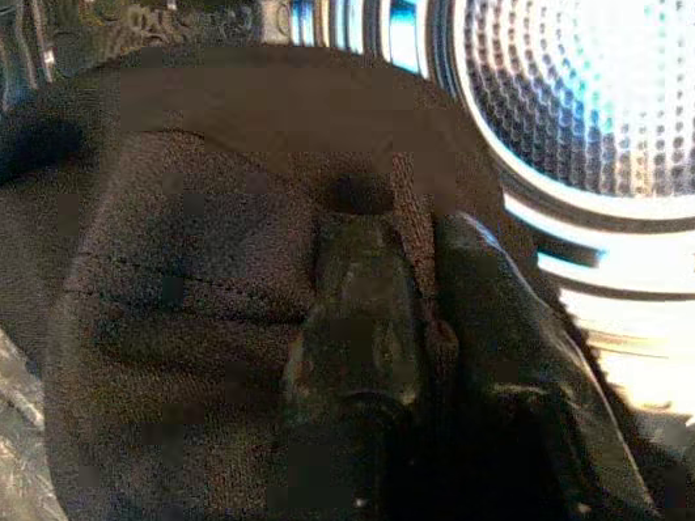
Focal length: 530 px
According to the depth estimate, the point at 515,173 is 47.5 cm from the camera.
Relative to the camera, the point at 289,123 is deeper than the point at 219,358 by 2.4 cm.
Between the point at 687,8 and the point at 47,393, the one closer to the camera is the point at 47,393.
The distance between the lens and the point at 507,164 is 47.6 cm.
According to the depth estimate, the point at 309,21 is 46.7 cm from the camera.
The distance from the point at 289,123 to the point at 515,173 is 40.7 cm.
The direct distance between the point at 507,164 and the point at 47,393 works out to 45.4 cm.
